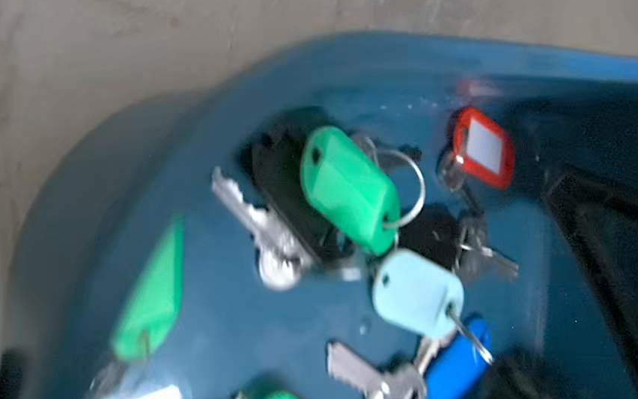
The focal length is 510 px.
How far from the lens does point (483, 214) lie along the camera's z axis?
22.3 centimetres

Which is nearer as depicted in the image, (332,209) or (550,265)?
(332,209)

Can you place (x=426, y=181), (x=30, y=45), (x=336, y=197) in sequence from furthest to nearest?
(x=426, y=181) > (x=336, y=197) > (x=30, y=45)

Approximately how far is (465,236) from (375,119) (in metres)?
0.064

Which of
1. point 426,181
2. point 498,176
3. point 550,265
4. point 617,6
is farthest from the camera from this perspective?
point 617,6

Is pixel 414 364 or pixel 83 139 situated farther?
pixel 414 364

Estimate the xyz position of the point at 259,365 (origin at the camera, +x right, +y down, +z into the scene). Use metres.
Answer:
(-0.020, 0.046, 0.167)

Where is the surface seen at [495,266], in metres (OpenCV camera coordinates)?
(0.071, 0.023, 0.232)

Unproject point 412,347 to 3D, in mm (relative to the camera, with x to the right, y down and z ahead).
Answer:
(33, 49, 209)

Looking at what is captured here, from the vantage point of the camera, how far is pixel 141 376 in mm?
142

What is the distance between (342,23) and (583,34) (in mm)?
151

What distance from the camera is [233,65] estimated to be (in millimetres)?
144

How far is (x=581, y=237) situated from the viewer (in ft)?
0.691

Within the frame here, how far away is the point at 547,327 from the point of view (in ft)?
0.846

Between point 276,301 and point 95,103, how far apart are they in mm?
80

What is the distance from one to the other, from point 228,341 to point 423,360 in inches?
3.35

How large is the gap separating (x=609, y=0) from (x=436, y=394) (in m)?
0.200

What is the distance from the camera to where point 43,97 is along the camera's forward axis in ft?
0.375

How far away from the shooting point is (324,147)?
5.82 inches

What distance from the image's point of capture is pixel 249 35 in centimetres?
14.6

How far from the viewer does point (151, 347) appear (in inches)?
5.54

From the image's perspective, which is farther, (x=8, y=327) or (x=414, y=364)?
(x=414, y=364)

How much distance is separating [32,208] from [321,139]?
0.259ft
